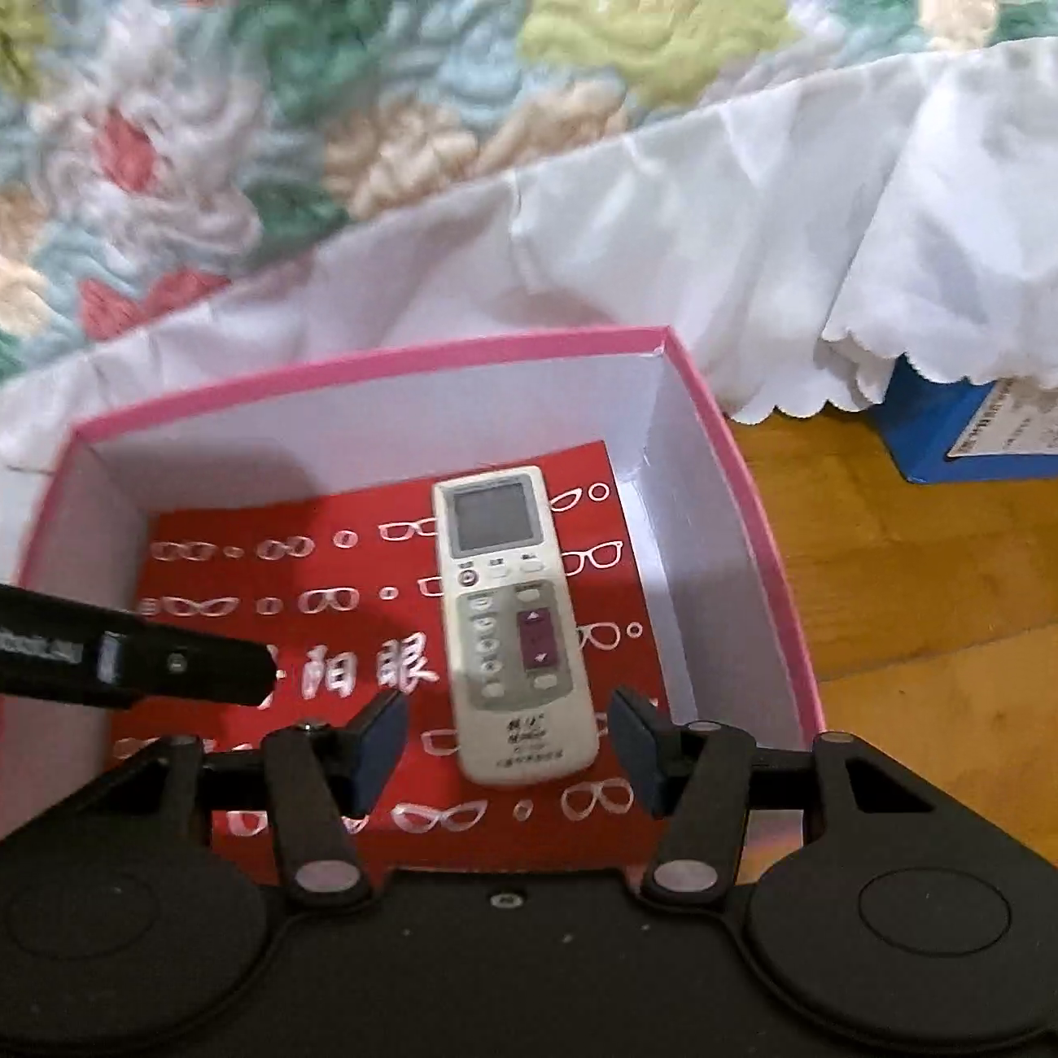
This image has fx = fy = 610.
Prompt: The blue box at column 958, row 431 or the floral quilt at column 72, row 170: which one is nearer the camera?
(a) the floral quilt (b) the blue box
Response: (a)

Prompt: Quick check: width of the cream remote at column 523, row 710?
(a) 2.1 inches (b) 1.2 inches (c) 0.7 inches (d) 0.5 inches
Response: (a)

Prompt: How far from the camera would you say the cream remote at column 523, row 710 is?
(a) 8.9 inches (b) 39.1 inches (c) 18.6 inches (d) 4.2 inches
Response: (a)

